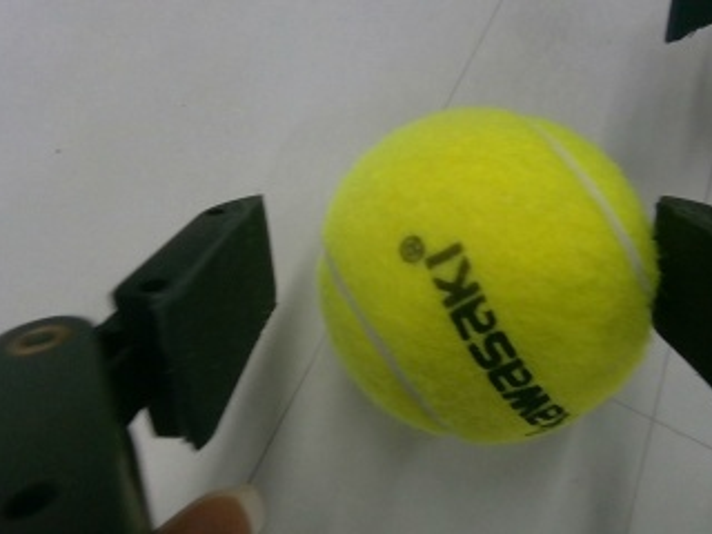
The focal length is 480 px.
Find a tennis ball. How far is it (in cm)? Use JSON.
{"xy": [488, 263], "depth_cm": 8.0}
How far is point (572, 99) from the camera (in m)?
0.167
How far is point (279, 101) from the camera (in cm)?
14.1
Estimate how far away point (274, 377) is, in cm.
11.7
